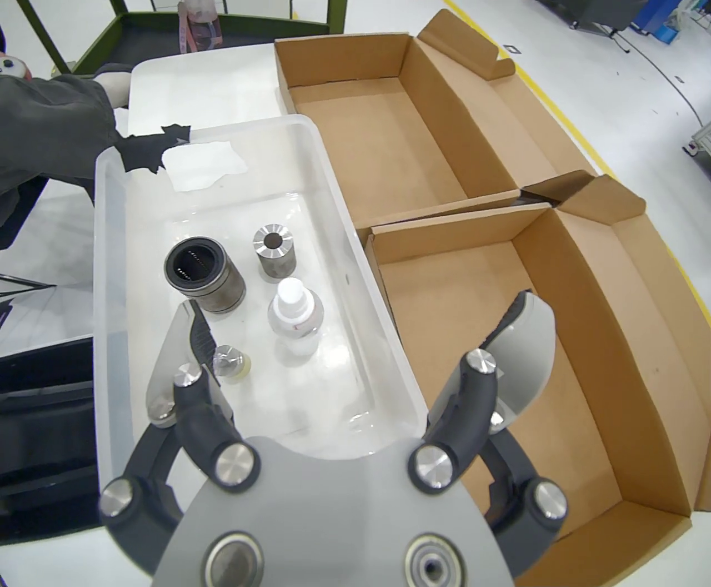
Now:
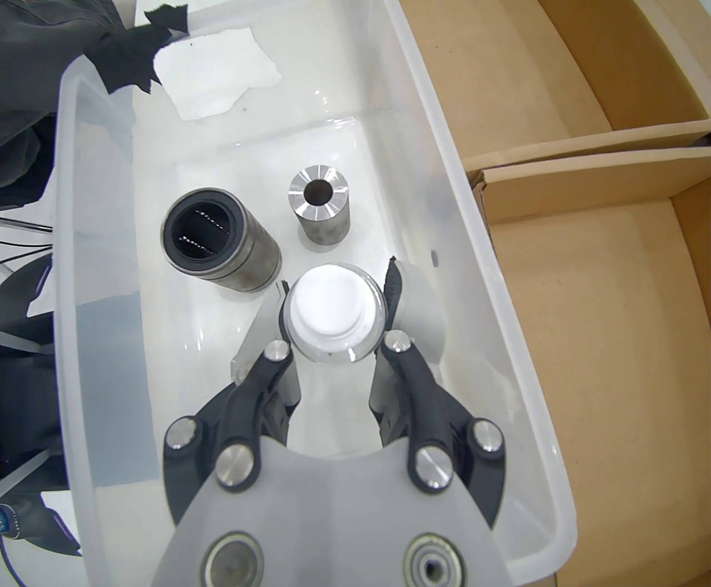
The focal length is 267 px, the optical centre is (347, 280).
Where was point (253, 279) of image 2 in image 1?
[226, 299]
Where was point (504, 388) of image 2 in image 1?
[383, 344]
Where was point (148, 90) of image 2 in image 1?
[155, 172]
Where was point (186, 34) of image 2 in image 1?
[188, 142]
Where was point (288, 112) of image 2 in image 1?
[251, 188]
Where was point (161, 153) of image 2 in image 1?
[152, 212]
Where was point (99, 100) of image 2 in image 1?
[118, 175]
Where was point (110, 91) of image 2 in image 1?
[127, 170]
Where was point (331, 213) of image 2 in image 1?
[281, 254]
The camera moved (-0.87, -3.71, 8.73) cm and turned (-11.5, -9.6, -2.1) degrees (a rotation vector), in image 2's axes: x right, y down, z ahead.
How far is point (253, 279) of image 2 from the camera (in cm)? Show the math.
Same point in image 1: (226, 299)
Lens distortion: small
With the camera's turn undone = (226, 299) rotated by (11.5, 9.6, 2.1) degrees = (276, 242)
Parallax in y = 242 - 279 = -37 px
Pixels from centre = 242 - 280 = -38 px
Depth = (focal length * move down - pixels from centre * move ahead) / parallax = (267 * (-3.71) - (-38) * 8.73) / (-37) = (-990.57 - (-331.74)) / (-37) = -658.83 / (-37) = 17.8 cm
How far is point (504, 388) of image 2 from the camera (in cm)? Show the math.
Same point in image 1: (383, 344)
Lens distortion: small
With the camera's turn undone = (383, 344) rotated by (11.5, 9.6, 2.1) degrees = (427, 293)
Parallax in y = 293 - 388 = -95 px
Pixels from centre = 293 - 280 = 13 px
Depth = (focal length * move down - pixels from centre * move ahead) / parallax = (267 * (-3.71) - 13 * 8.73) / (-95) = (-990.57 - 113.49) / (-95) = -1104.06 / (-95) = 11.6 cm
